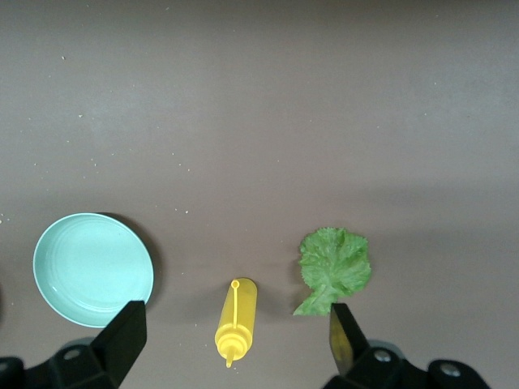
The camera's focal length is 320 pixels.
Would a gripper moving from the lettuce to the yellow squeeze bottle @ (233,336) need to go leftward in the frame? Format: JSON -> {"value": "yes"}
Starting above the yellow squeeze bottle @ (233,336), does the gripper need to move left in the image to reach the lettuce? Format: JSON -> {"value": "no"}
